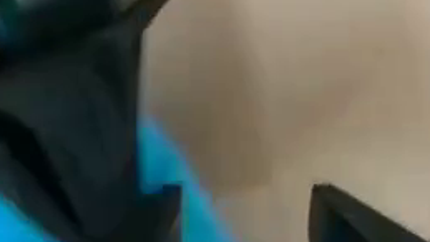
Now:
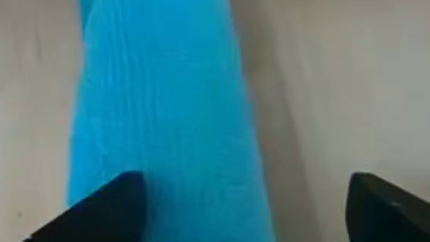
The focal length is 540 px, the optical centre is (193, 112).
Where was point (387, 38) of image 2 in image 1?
[371, 158]
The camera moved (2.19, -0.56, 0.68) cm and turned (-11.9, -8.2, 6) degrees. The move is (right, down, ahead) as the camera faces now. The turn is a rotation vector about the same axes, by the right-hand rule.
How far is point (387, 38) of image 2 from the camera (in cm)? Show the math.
Match in image 1: (371, 158)
Lens distortion: small
Corrected for the turn = (371, 158) rotated by (11.9, 8.2, -6) degrees = (462, 20)
Shift in x = 462 - 387 = 75 px
Pixels from centre = 462 - 193 = 269 px
Depth = (focal length · move right - pixels from centre · move ahead) / shift = (540 · 2.19 - 269 · 0.68) / 75 = (1182.6 - 182.92) / 75 = 999.68 / 75 = 13.3 cm
